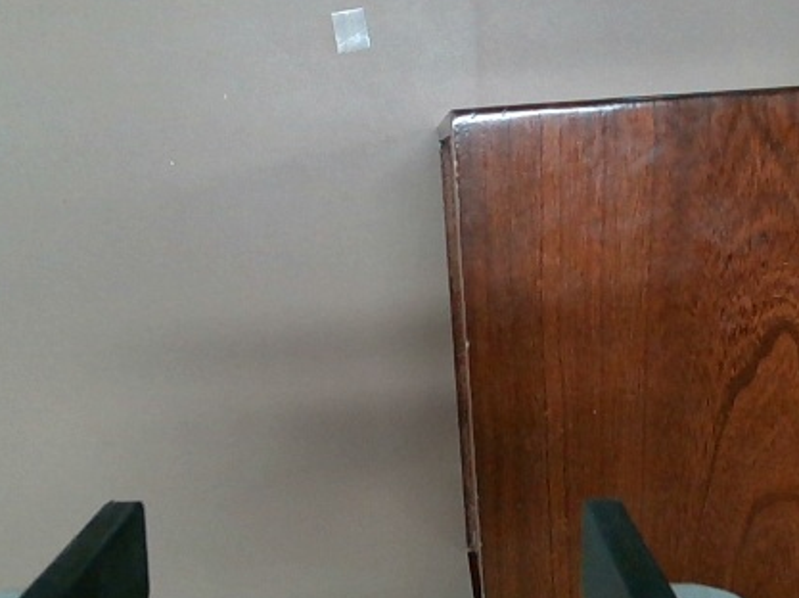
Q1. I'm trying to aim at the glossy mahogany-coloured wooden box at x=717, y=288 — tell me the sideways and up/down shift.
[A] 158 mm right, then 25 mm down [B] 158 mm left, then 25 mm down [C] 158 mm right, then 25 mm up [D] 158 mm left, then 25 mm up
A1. C

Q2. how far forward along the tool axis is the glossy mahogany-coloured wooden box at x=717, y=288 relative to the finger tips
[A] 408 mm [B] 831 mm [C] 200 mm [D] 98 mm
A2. C

